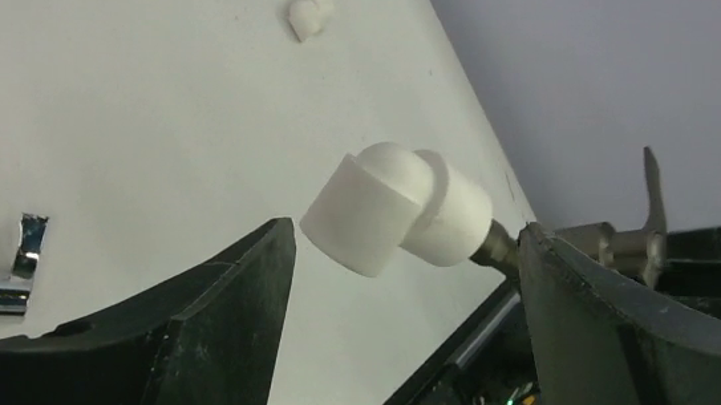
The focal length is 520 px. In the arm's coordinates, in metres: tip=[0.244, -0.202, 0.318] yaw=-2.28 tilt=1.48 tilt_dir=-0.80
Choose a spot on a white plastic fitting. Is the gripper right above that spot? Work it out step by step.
White plastic fitting: pixel (391, 195)
Where the gripper would land: (351, 259)
Offset right in the image: about 0.001 m
Offset up in the image: about 0.017 m
Image right, in the arm's axes = (cos(yaw), sin(yaw)) = (cos(-2.28), sin(-2.28)) = (-0.651, -0.759)
Image up, in the arm's axes = (-sin(yaw), cos(yaw)) = (0.759, -0.651)
Move = offset right * image right + offset up * image up = 0.001 * (-0.651, -0.759) + 0.017 * (0.759, -0.651) = (0.012, -0.012) m
Goal = tip + move = (0.244, -0.202) + (0.012, -0.012) = (0.256, -0.214) m
Distance to move = sqrt(0.012^2 + (-0.012)^2) = 0.017 m
Lined up (within 0.02 m)? 0.017 < 0.02, so yes
